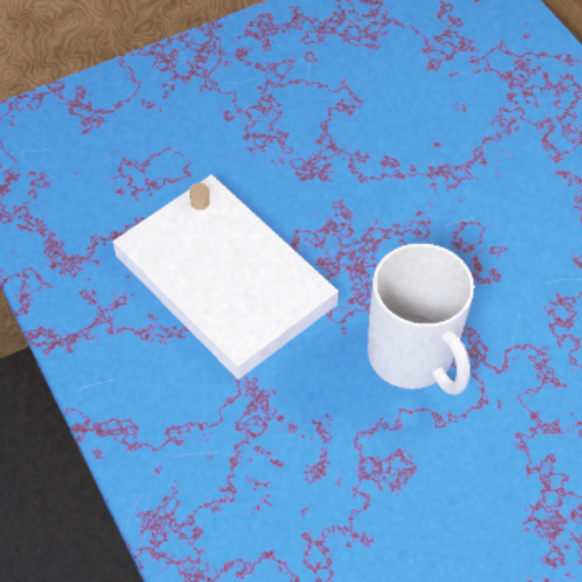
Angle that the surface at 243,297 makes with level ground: 0°
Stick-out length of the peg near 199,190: 17 millimeters
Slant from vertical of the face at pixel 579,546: 90°
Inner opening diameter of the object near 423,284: 71 millimeters
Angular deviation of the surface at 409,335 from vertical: 0°
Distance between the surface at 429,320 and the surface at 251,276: 154 millimeters
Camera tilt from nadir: 34°
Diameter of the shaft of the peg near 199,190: 17 millimeters
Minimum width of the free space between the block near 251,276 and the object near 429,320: 39 millimeters
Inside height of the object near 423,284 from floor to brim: 94 millimeters
